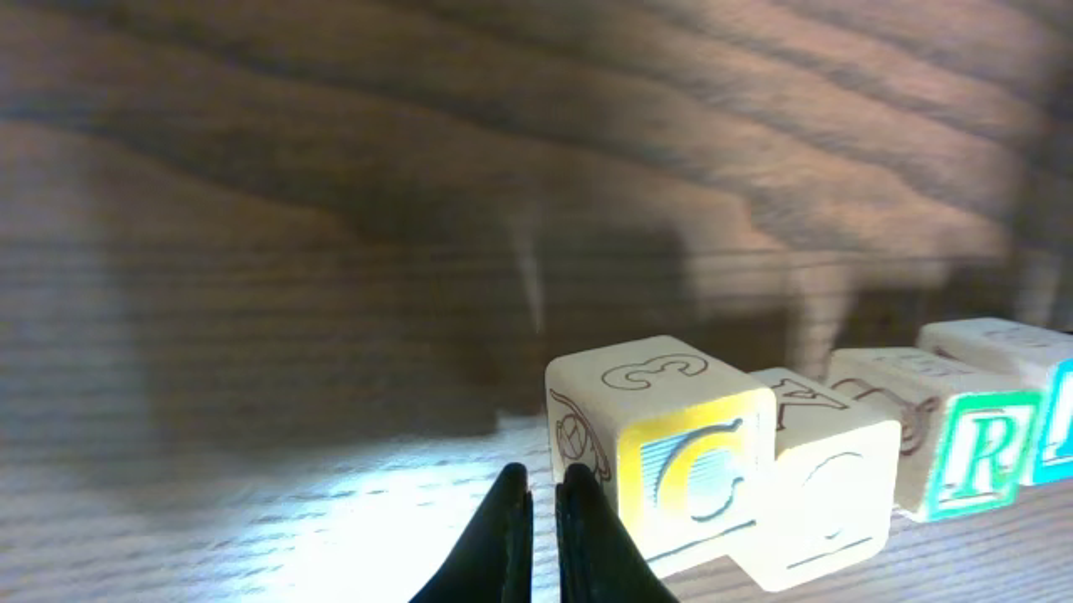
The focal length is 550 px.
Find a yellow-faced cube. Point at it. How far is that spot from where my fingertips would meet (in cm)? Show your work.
Where the fingertips would meet: pixel (534, 494), depth ≈ 9.5 cm
Yellow-faced cube: pixel (661, 416), depth ≈ 8.2 cm
Forward = object depth - fingertip depth = 8.2 - 9.5 = -1.3 cm
Right of the fingertips ≈ 1.9 cm
Down from the fingertips ≈ -1.7 cm
Distance = √(forward² + right² + down²) = √((-1.3)² + 1.9² + (-1.7)²) = 2.9 cm
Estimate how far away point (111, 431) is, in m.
0.083
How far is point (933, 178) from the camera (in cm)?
13.2
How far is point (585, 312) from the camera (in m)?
0.107
